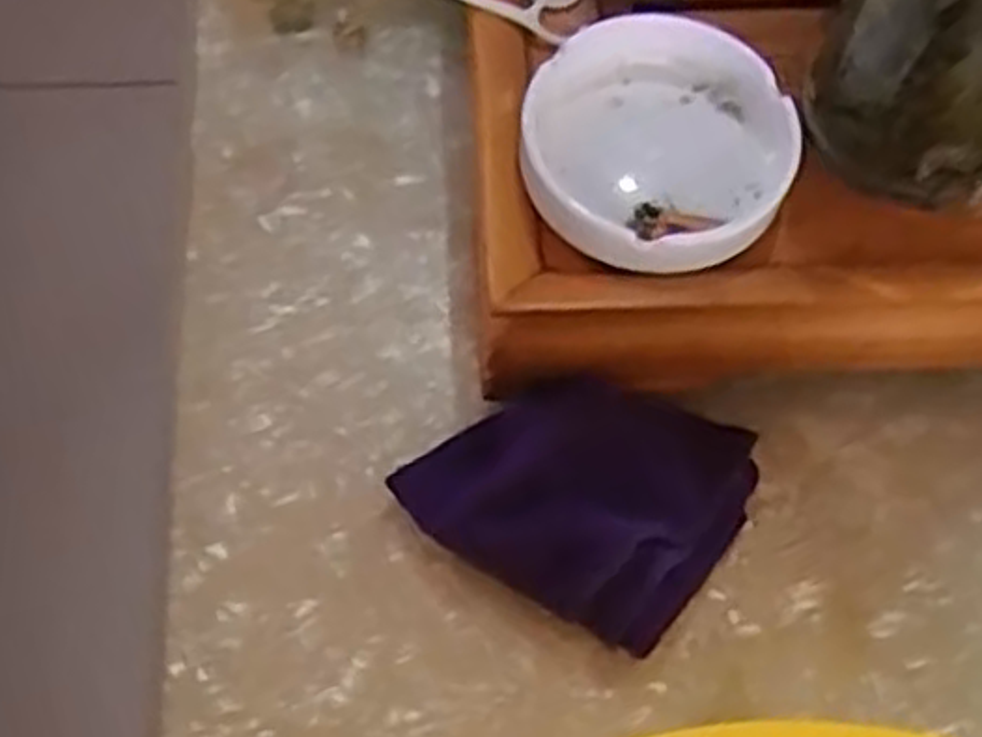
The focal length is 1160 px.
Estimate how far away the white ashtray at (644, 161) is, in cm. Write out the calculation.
Endpoints: (519, 145), (804, 145)
True size ~ 9.4 cm
Size in pixels = 804 - 519 = 285 px
Depth = focal length * true size / size in pixels = 1160 * 9.4 / 285 = 38.3 cm
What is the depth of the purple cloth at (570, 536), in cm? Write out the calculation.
Endpoints: (391, 474), (667, 634)
True size ~ 11.1 cm
Size in pixels = sqrt((667 - 391)**2 + (634 - 474)**2) = 319 px
Depth = focal length * true size / size in pixels = 1160 * 11.1 / 319 = 40.4 cm
